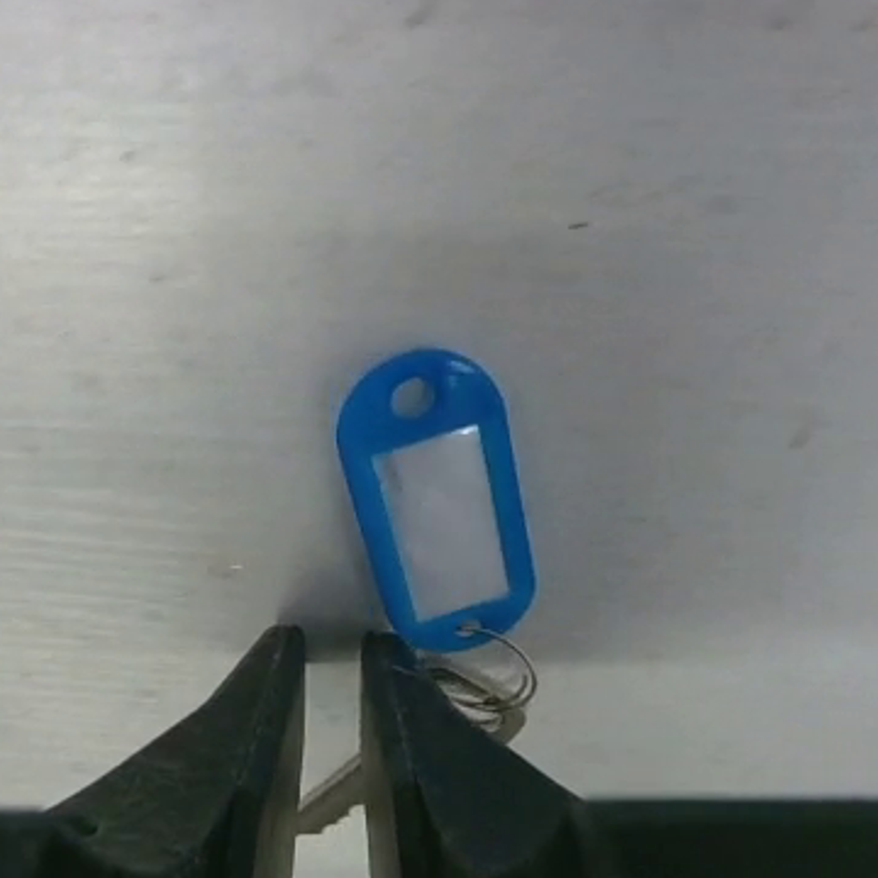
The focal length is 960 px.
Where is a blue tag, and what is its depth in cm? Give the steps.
Pixel: (428, 457)
Edge pixels: (360, 519), (517, 480)
Apparent size = sqrt((517 - 360)^2 + (519 - 480)^2) = 162 px
Real size: about 2.2 cm
Distance from the camera = focal length * real size / apparent size = 960 * 2.2 / 162 = 13.0 cm
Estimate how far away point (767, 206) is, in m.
0.110
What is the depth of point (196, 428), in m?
0.130
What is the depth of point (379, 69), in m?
0.103
